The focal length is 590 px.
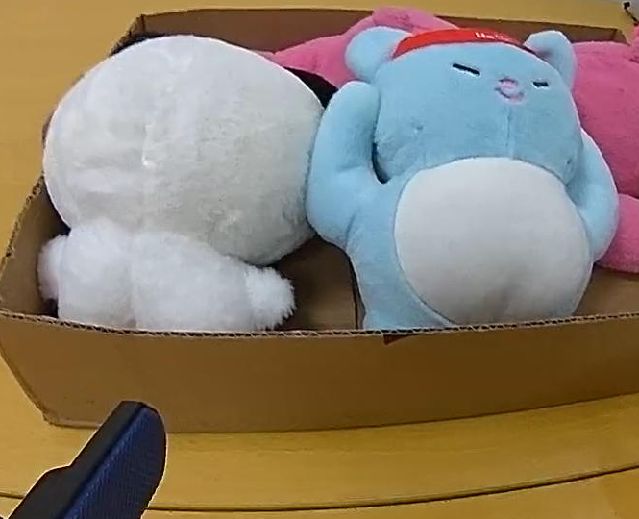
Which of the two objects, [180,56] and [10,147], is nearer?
[180,56]

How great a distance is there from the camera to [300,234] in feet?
1.010

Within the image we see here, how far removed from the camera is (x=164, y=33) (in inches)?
18.39

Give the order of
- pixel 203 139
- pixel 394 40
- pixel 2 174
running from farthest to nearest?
pixel 2 174 > pixel 394 40 > pixel 203 139

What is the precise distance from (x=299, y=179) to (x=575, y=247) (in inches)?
5.47

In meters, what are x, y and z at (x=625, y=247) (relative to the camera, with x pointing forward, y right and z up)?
(0.345, 0.196, 0.006)

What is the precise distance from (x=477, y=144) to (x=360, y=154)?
0.061m

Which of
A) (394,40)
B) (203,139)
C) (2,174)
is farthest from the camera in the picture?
(2,174)

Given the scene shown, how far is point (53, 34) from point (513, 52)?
0.606 metres

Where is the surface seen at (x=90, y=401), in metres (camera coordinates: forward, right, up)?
(0.261, -0.110, -0.067)

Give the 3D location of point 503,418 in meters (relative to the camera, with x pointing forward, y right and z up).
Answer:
(0.292, 0.095, -0.085)

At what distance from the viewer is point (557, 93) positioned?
27.9cm

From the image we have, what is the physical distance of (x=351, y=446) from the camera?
283mm

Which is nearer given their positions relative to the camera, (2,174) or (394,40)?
(394,40)

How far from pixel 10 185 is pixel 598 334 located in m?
0.428

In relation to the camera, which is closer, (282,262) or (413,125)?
(413,125)

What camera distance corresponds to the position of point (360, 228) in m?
0.283

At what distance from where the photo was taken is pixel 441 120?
271mm

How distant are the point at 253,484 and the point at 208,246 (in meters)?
0.115

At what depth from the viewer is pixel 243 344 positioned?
22.9cm

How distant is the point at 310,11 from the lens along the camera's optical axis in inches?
18.25

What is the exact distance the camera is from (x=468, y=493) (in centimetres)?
26.5
